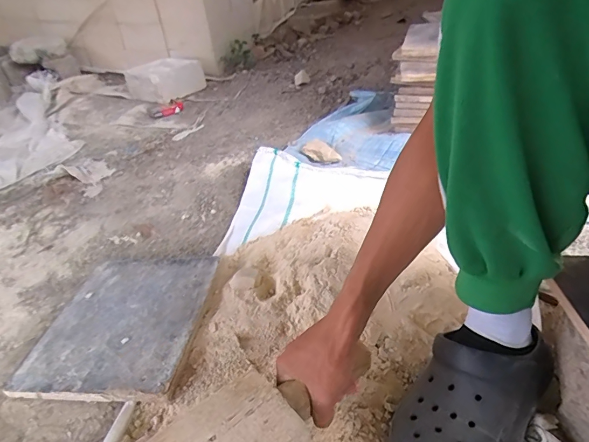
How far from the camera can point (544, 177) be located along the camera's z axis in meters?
0.257

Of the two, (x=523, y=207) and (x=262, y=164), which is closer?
(x=523, y=207)

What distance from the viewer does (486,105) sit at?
0.240 metres

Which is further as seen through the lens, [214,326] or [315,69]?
[315,69]

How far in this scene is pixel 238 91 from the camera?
1.353 m

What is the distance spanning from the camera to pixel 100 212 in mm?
816

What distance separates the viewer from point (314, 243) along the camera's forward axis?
651mm

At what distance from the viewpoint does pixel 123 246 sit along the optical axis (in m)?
0.752

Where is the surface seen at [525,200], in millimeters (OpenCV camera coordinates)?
(168, -15, 274)

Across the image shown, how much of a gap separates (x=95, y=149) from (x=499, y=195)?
1055 mm

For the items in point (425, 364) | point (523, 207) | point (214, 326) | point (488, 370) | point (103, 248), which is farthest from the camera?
point (103, 248)

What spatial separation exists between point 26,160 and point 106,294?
21.75 inches

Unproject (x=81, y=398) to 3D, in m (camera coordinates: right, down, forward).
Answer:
(-0.273, 0.227, 0.494)

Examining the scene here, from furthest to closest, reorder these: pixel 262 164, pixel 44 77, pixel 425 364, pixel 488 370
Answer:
pixel 44 77
pixel 262 164
pixel 425 364
pixel 488 370

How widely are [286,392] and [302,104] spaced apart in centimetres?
97.2

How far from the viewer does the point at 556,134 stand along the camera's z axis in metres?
0.234

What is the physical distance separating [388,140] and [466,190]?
27.11 inches

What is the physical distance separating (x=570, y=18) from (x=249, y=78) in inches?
54.62

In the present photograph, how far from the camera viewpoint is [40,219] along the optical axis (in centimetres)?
80.6

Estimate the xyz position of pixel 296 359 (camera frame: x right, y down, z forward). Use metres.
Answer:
(0.002, 0.150, 0.411)

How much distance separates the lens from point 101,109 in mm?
1337

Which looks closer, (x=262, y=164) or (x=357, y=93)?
(x=262, y=164)

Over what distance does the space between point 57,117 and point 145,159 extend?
42.2 centimetres
